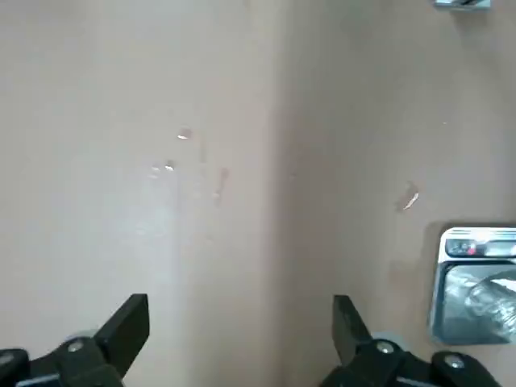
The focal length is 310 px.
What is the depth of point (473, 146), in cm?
50.0
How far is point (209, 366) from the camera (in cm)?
53.9
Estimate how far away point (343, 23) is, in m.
0.460
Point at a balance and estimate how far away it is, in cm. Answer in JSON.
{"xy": [476, 282], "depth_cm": 51.2}
